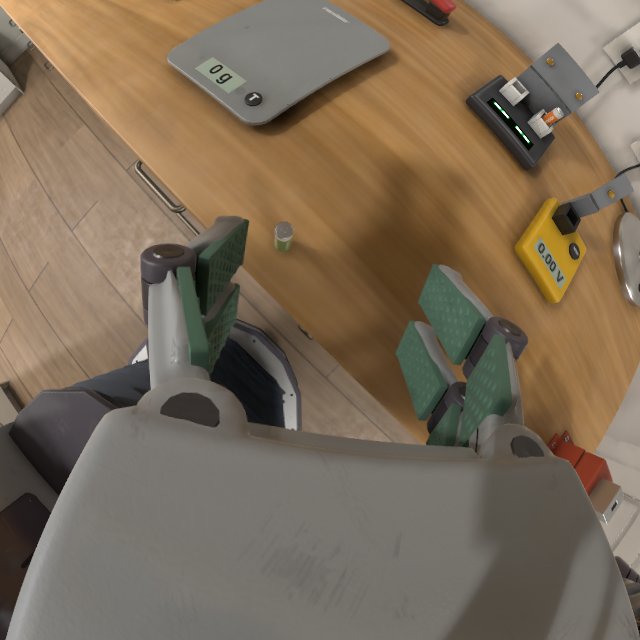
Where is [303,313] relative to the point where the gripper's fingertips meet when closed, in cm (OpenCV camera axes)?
(-1.9, 0.0, 15.0)

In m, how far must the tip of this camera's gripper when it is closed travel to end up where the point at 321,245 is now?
0.16

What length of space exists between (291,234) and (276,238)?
15 mm

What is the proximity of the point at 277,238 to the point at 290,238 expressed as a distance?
0.40 inches

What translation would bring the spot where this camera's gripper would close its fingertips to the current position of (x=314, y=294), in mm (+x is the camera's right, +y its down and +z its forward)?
(-10, -17, 152)

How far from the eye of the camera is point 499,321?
3.58 inches

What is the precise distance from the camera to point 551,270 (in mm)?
296

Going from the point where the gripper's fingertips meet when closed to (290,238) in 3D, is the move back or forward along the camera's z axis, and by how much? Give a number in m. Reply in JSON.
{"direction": "forward", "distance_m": 0.106}

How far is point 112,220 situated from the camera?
106.4cm

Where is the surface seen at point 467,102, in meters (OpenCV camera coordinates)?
(0.183, -0.270, 0.295)

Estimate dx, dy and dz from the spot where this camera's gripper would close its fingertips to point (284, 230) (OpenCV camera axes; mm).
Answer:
(-31, -60, 97)

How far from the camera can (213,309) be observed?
0.11 metres

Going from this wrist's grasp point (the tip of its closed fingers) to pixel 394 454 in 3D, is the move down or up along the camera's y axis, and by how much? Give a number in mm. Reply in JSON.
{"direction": "down", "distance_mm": 27}

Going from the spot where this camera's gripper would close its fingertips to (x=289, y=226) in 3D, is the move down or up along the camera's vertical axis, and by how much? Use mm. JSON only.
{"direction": "up", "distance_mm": 64}

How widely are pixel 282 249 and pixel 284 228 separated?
0.04 m

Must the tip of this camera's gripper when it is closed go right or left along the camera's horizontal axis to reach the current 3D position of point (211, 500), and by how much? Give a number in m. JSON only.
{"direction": "left", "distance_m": 0.016}

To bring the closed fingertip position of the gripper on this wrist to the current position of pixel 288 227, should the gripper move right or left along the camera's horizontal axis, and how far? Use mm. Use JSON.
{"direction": "left", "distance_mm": 28}

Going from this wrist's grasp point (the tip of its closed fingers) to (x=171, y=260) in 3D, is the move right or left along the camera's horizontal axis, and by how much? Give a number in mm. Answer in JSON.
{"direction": "left", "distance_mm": 43}

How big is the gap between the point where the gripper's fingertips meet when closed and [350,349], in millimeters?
162

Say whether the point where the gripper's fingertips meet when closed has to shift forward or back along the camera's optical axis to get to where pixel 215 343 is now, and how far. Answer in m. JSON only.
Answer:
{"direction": "back", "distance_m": 0.018}
